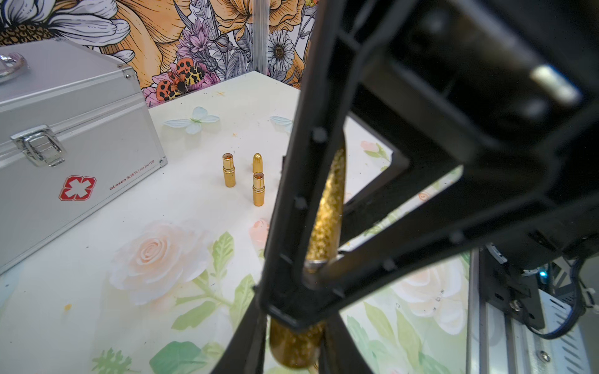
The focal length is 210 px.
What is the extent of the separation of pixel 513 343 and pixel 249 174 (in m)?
0.437

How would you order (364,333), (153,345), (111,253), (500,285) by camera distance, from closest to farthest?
(153,345)
(364,333)
(111,253)
(500,285)

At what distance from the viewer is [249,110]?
568mm

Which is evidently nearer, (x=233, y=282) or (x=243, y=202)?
(x=233, y=282)

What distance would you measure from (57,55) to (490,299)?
0.662 meters

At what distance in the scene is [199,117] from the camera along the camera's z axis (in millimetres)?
519

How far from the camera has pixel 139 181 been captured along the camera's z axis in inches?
14.27

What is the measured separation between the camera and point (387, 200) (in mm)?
81

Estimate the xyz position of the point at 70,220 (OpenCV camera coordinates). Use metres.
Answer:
(-0.306, 0.052, 0.289)

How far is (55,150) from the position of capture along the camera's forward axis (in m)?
0.240

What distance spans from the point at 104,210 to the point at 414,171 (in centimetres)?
41.3

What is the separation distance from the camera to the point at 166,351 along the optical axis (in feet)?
0.721

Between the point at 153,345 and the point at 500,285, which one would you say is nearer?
the point at 153,345

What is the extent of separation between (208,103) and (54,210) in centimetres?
38.5

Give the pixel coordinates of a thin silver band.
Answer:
[313,264]

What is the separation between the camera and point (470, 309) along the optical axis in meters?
0.284

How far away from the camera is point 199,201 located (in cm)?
35.2

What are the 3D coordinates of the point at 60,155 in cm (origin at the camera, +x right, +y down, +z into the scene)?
(-27.5, -2.7, 24.8)

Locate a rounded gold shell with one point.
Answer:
(257, 162)
